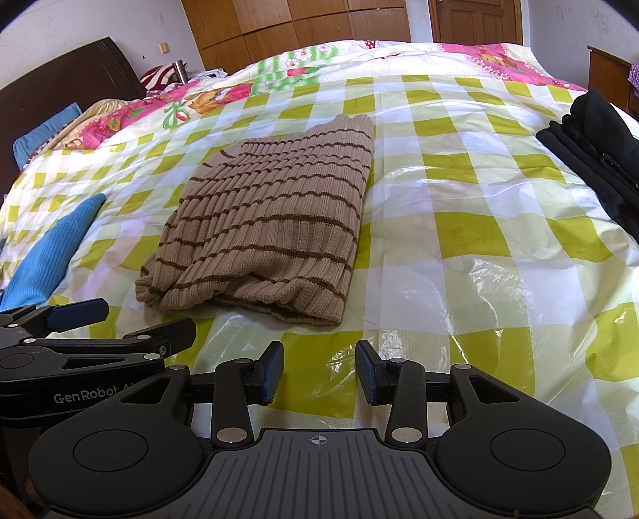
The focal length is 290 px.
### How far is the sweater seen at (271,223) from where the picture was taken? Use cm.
Depth: 21.3 centimetres.

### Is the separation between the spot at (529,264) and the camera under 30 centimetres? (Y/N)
Y

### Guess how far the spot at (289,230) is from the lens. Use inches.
The spot at (289,230) sits about 8.3 inches away.

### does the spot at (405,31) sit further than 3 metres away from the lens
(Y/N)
N

